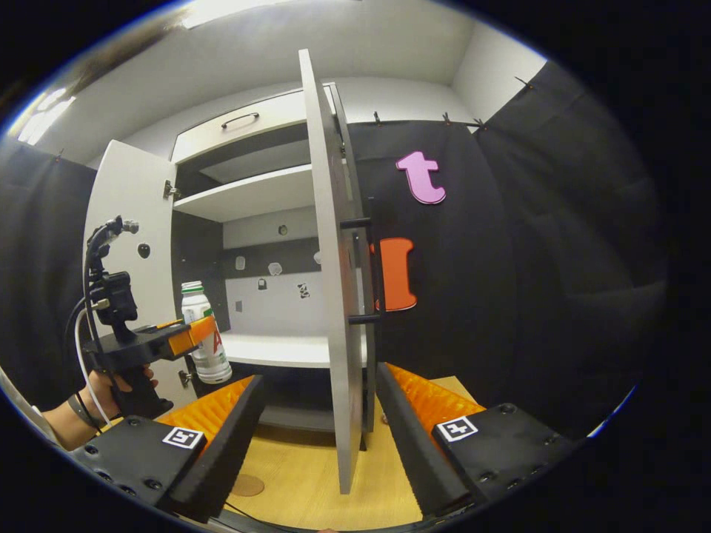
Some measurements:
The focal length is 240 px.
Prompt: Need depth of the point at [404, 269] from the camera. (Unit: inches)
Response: 38.2 inches

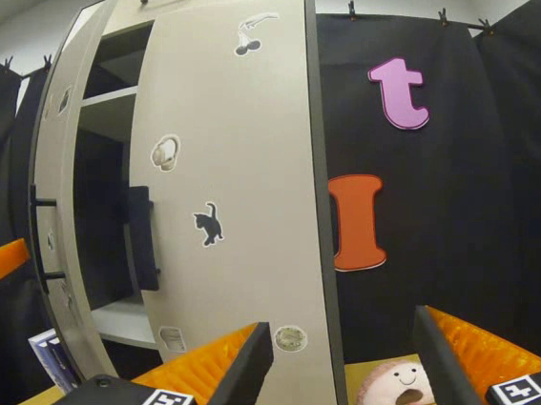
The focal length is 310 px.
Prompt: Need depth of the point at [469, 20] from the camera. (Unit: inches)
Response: 33.4 inches

